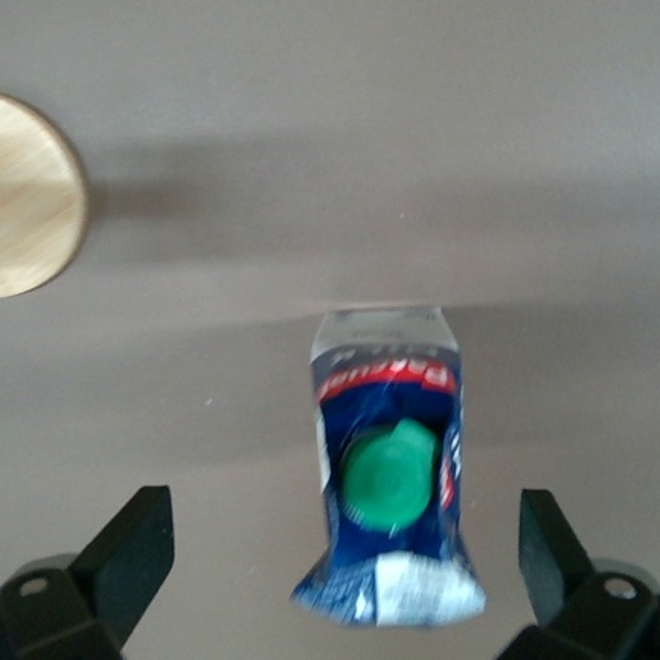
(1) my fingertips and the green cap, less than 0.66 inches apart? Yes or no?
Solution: No.
